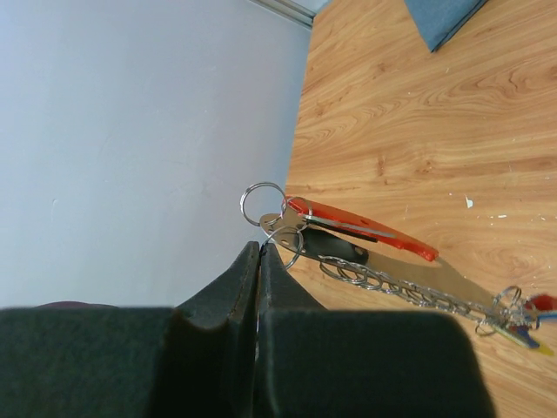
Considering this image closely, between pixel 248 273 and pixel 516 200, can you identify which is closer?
pixel 248 273

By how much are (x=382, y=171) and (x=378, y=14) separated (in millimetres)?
312

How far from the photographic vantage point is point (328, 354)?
0.031 metres

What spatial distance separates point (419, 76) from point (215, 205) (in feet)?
1.690

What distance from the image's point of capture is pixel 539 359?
11.99 inches

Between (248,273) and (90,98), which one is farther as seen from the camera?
(90,98)

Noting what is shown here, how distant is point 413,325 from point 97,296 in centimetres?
80.3

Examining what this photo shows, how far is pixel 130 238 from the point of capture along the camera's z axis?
73.5cm

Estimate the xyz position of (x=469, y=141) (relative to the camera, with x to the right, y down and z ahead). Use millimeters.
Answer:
(235, -79, 407)

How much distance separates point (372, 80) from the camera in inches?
23.56

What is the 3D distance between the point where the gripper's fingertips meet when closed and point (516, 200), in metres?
0.325

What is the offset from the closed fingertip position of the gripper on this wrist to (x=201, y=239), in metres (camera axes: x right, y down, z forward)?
(-0.169, 0.059, 0.653)

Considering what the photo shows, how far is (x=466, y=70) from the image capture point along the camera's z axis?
1.411ft

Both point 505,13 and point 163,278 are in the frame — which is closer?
point 505,13

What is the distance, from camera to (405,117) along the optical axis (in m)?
0.510

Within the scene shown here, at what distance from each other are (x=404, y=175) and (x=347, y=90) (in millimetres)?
253

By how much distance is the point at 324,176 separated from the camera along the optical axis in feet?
2.231

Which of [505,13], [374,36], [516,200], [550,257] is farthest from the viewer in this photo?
[374,36]

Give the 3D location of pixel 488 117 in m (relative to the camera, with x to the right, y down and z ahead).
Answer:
(0.248, -0.103, 0.390)

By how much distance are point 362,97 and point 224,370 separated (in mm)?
627

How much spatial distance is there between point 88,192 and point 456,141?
678mm

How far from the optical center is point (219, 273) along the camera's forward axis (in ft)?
2.696

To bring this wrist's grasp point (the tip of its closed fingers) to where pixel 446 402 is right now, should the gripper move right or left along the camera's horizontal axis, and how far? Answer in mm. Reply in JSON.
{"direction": "right", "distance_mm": 21}

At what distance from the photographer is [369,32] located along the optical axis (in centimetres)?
63.1

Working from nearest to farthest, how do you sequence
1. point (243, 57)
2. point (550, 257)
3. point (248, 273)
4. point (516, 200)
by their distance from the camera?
point (248, 273) → point (550, 257) → point (516, 200) → point (243, 57)

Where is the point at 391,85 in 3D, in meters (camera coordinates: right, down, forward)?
(0.189, -0.198, 0.551)

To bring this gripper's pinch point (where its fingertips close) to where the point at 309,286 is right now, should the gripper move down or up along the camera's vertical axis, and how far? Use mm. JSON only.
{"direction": "down", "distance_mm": 135}
